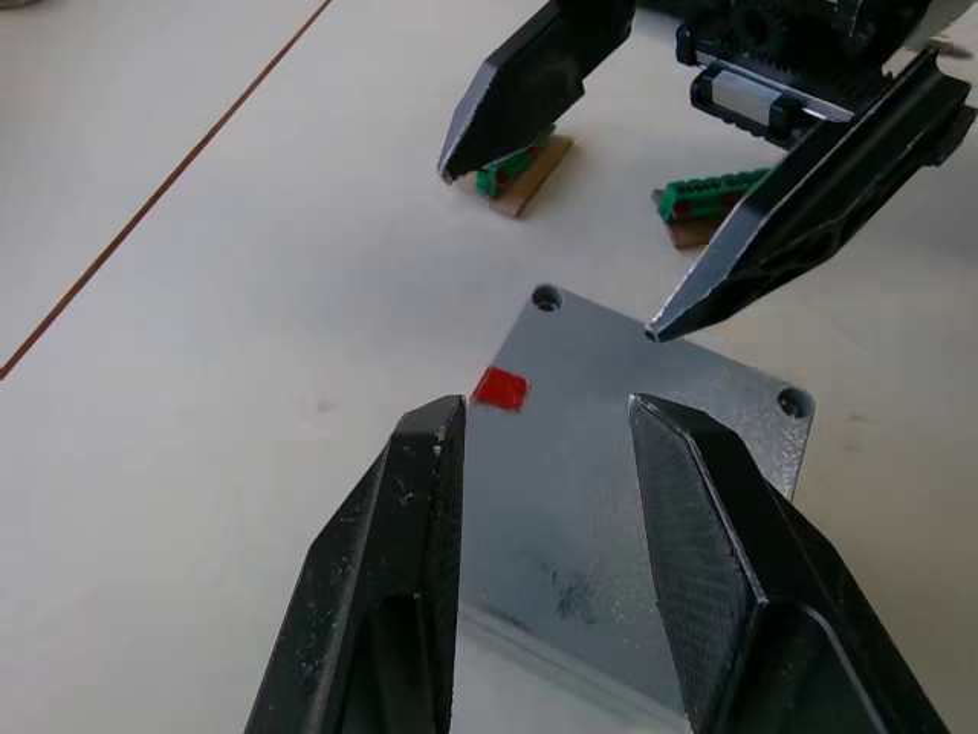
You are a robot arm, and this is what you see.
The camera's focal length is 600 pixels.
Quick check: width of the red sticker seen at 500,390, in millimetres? 11 millimetres
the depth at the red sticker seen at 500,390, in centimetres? 13.8 centimetres
